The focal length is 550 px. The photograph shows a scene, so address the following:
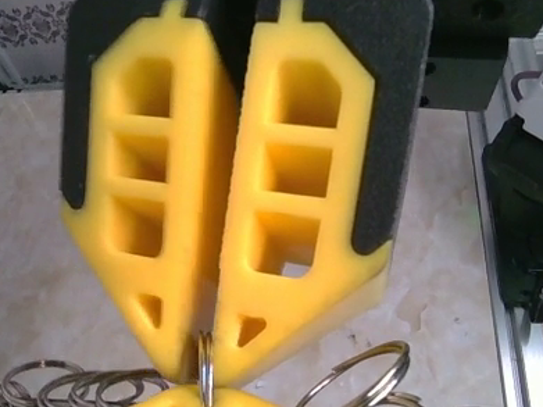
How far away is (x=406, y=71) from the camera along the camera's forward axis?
0.08m

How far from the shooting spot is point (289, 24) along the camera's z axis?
3.38 inches

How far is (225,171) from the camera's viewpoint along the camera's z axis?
104mm

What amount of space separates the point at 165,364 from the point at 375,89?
5.7 cm

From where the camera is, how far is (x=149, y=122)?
92 mm

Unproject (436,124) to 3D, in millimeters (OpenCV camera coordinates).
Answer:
(199, -96, 695)

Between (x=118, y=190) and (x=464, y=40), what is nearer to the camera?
(x=118, y=190)

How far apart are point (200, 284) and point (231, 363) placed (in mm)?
15

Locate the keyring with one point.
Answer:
(206, 364)

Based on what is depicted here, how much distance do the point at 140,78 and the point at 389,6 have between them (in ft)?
0.14

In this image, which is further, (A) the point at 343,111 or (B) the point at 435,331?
(B) the point at 435,331

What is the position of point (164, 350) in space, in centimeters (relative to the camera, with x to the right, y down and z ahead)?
(-1.9, 2.5, 9.3)

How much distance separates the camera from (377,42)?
8.3cm

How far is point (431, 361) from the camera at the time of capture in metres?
0.53

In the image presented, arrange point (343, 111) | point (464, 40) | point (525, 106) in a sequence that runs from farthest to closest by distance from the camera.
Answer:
point (525, 106), point (464, 40), point (343, 111)

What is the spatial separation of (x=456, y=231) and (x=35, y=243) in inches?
19.71

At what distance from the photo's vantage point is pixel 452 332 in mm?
540

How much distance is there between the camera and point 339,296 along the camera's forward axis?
8.7 cm
